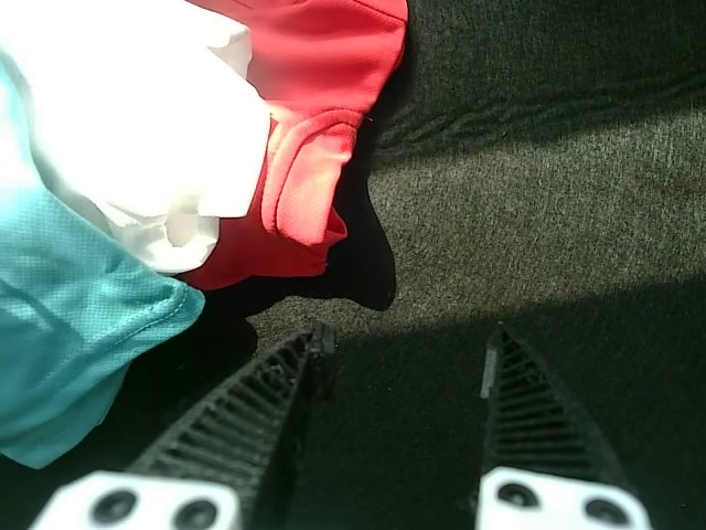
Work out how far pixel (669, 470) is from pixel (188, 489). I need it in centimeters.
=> 26.3
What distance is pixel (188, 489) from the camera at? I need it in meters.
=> 0.076
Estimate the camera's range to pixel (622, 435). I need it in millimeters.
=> 251
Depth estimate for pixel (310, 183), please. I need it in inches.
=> 7.6
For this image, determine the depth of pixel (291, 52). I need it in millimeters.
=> 238
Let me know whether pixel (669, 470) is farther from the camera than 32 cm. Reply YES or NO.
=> NO.
